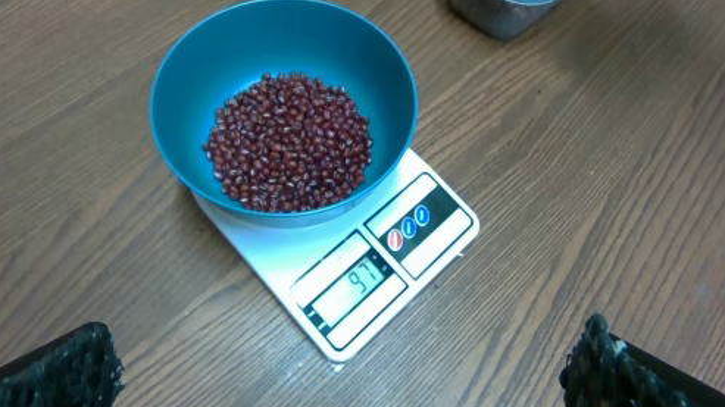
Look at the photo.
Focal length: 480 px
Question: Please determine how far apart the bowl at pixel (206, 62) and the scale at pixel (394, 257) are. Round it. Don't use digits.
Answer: nineteen centimetres

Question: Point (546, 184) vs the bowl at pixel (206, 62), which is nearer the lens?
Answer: the bowl at pixel (206, 62)

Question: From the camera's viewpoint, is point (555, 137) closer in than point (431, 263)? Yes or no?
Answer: no

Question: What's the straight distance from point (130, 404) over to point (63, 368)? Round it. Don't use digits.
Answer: twenty-seven centimetres

